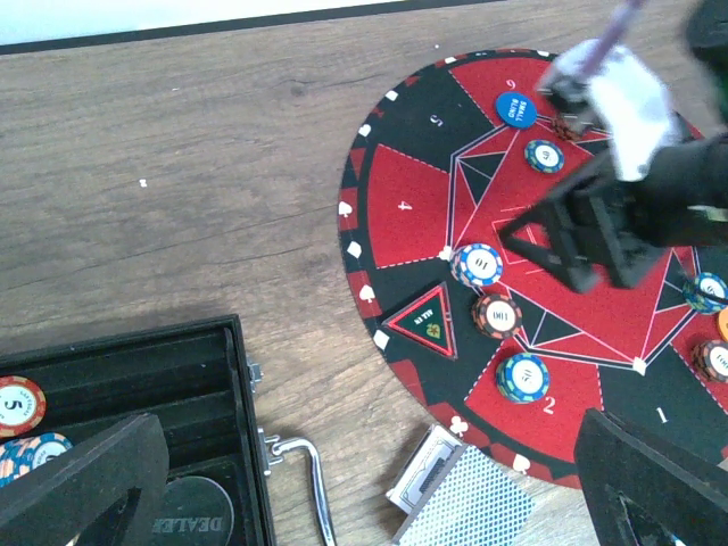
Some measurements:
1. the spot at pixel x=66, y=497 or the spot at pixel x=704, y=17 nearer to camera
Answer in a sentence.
The spot at pixel x=66, y=497 and the spot at pixel x=704, y=17 differ in depth, and the closer of them is the spot at pixel x=66, y=497.
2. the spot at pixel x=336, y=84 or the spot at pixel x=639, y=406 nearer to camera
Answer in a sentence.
The spot at pixel x=336, y=84 and the spot at pixel x=639, y=406 differ in depth, and the closer of them is the spot at pixel x=639, y=406.
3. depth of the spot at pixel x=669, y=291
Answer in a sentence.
Looking through the camera, the spot at pixel x=669, y=291 is about 448 mm away.
